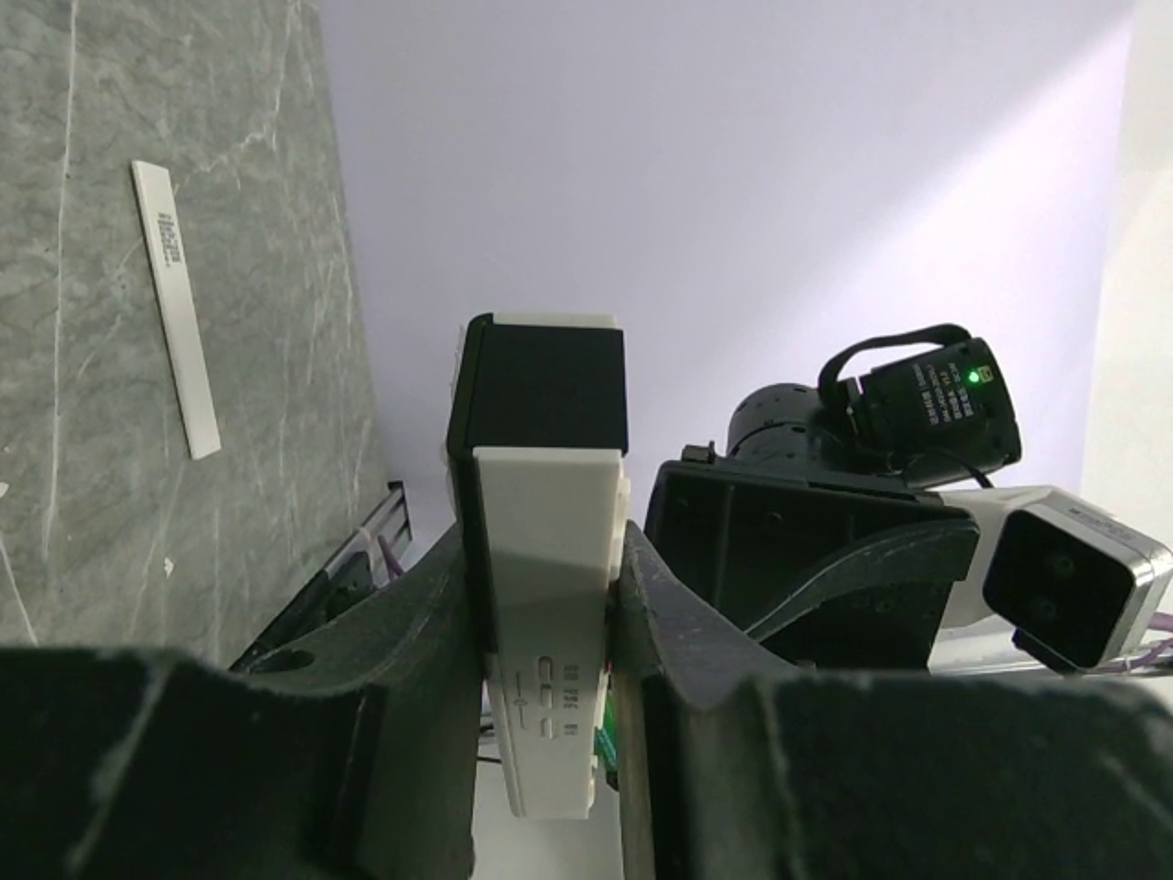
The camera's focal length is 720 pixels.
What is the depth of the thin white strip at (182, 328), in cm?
36.9
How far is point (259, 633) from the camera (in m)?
0.44
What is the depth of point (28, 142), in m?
0.28
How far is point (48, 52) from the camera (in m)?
0.30
